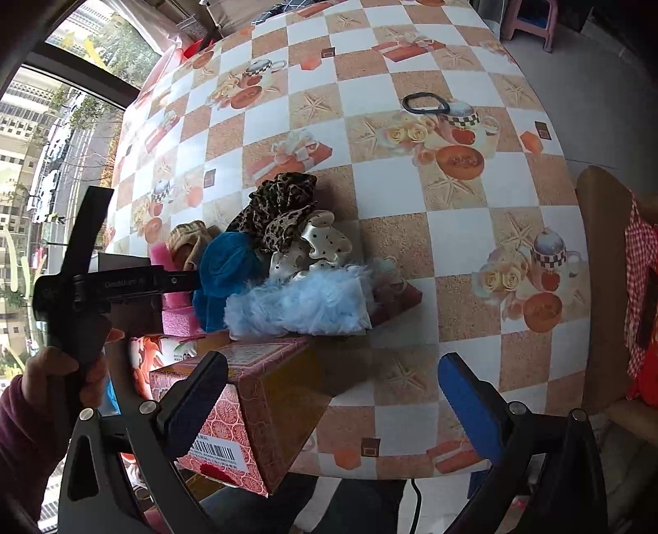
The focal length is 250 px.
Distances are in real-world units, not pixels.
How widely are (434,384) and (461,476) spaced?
954mm

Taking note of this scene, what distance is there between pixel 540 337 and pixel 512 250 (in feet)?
0.315

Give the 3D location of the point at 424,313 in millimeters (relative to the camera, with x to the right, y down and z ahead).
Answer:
(87, 31, 227)

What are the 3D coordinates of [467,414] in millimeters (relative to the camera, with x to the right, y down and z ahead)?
(52, 51, 77)

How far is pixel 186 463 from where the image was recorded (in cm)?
11.9

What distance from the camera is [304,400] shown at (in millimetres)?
179

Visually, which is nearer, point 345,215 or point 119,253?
point 345,215

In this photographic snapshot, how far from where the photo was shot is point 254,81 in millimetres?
278

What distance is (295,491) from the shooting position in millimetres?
385

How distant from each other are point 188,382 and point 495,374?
0.847 ft

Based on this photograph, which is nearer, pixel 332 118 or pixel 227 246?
pixel 227 246

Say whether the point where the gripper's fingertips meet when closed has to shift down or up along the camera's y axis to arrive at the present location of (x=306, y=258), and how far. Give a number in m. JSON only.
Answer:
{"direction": "up", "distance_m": 0.056}

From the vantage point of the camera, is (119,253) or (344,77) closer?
(344,77)

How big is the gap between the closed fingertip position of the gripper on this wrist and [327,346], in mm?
125

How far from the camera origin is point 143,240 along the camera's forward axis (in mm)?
330

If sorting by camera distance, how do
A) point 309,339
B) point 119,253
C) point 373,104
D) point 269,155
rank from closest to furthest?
point 309,339
point 373,104
point 269,155
point 119,253

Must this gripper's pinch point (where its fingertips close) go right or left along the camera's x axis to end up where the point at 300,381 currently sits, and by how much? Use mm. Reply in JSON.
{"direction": "left", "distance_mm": 25}

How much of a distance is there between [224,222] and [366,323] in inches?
8.37

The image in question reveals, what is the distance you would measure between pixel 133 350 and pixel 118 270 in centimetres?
18.6

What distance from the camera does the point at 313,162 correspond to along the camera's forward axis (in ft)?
0.837

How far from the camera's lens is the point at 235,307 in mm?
208

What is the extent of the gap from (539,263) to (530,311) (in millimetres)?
50

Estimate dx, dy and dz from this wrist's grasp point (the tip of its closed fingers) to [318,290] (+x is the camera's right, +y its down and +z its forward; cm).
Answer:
(-1.1, -3.0, 5.1)

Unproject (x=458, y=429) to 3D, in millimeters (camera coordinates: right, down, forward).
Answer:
(133, 157, 210)

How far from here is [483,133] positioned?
20.6 cm

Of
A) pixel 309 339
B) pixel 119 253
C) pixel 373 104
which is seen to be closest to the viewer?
pixel 309 339

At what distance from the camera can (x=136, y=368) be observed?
247 millimetres
